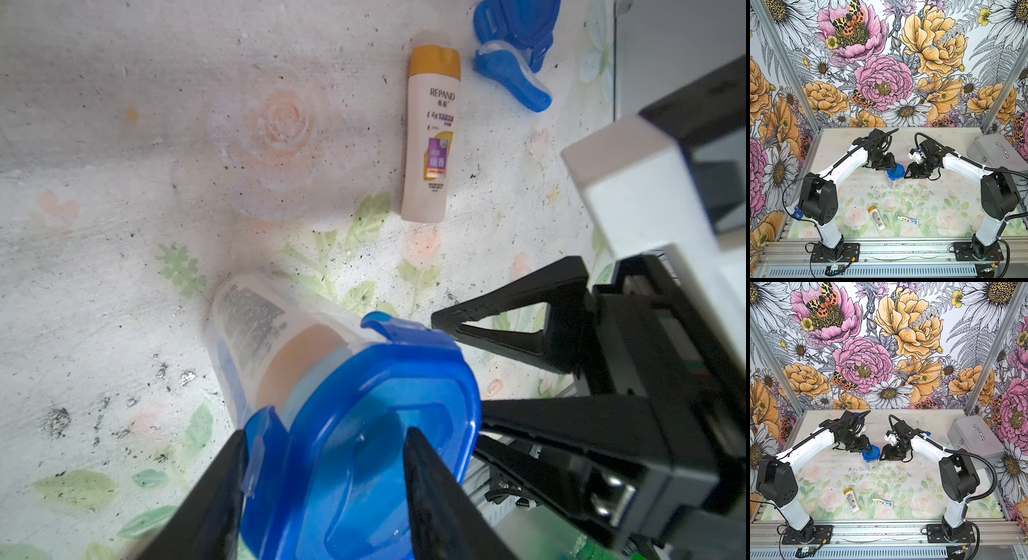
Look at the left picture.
How much distance separates the camera from the lid seen at [356, 445]? A rough figure will do.
9 centimetres

